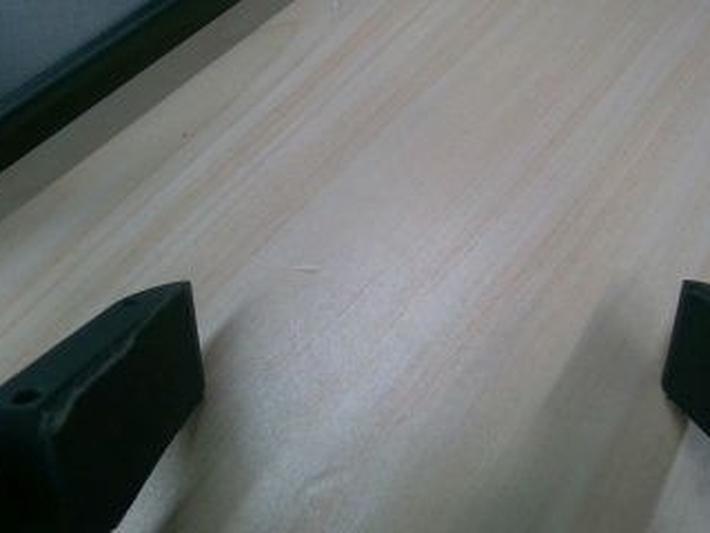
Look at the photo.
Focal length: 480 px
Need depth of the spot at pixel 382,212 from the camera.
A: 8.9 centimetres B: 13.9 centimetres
B
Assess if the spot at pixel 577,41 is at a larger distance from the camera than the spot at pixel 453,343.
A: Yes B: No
A
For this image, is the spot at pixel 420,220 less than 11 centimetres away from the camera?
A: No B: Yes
A
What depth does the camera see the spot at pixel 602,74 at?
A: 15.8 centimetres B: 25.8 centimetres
A
